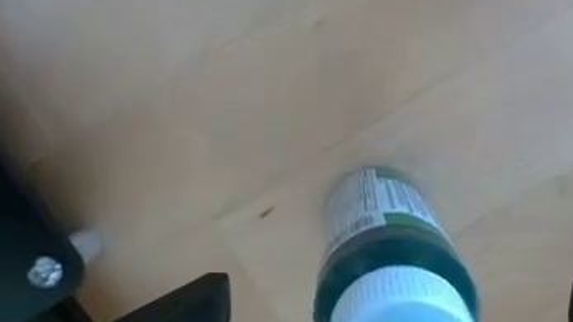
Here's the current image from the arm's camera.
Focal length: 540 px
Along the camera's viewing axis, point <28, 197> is 17 cm out.
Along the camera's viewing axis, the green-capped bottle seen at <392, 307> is 9 cm out.
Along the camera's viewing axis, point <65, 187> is 19 cm out.
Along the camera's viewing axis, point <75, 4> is 18 cm out.
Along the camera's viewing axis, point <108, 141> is 19 cm out.
